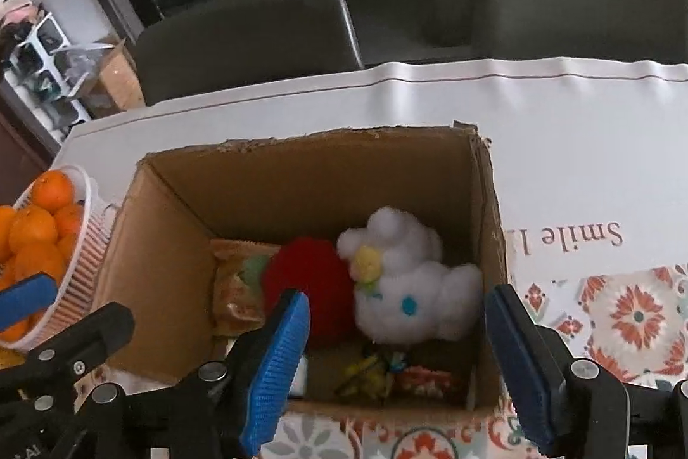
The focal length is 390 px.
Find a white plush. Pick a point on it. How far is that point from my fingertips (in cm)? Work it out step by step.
Where the fingertips would meet: at (399, 300), depth ≈ 12.9 cm
White plush: at (409, 298), depth ≈ 23.2 cm
Ahead = object depth − fingertip depth = 23.2 − 12.9 = 10.3 cm
Right of the fingertips ≈ 0.7 cm
Down from the fingertips ≈ 2.8 cm
Distance = √(ahead² + right² + down²) = √(10.3² + 0.7² + 2.8²) = 10.7 cm
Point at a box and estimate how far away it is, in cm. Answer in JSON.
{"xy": [318, 184], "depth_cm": 25.2}
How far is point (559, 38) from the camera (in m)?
0.477
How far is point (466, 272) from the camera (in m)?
0.211
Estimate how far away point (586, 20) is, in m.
0.461
